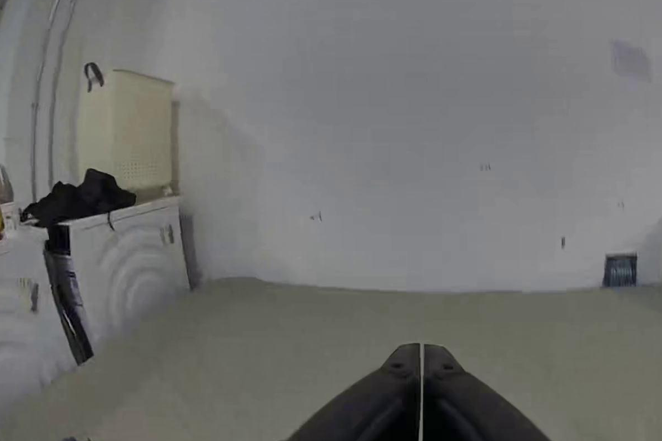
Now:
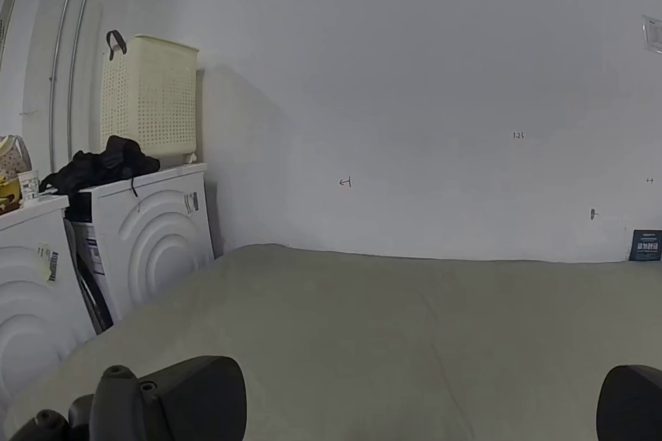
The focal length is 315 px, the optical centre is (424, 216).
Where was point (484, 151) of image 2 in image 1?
[453, 184]
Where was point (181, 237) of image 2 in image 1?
[157, 271]
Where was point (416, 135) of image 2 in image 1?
[385, 169]
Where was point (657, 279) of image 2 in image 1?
[631, 304]
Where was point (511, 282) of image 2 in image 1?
[481, 314]
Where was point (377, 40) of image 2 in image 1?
[346, 74]
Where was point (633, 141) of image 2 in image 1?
[604, 168]
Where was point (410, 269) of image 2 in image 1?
[381, 302]
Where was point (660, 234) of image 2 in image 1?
[633, 258]
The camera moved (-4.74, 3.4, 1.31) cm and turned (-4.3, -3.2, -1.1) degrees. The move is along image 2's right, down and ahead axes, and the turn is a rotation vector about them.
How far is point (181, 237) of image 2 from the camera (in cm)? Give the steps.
Same point in image 1: (157, 271)
Lens distortion: too large to triangulate
Estimated depth ≈ 94.5 cm
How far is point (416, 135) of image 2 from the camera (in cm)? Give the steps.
Same point in image 1: (385, 169)
Lens distortion: small
Corrected for the turn = (385, 169) rotated by (4.3, 3.2, 1.1) degrees = (403, 144)
Shift in x = 403 − 416 = -13 px
Pixels from centre = 403 − 424 = -21 px
Depth = (focal length × move right − pixels from centre × move ahead) / shift = (315 × (-4.74) − (-21) × 1.31) / (-13) = (-1493.1 − (-27.51)) / (-13) = -1465.59 / (-13) = 112.7 cm
